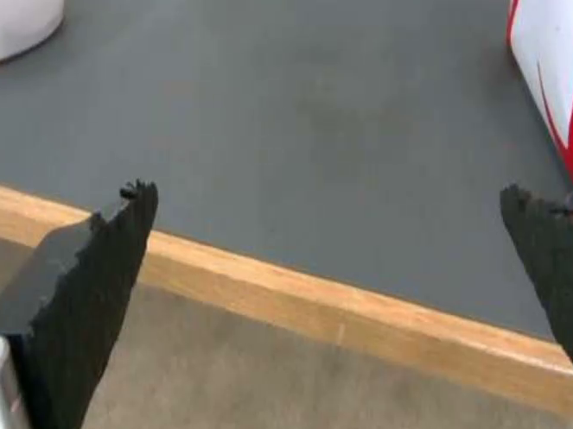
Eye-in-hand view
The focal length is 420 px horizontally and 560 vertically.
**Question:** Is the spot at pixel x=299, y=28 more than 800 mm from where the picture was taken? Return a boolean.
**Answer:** false

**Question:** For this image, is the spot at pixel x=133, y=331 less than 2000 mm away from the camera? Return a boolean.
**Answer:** true

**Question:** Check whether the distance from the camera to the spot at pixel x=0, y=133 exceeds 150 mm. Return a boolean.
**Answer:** true

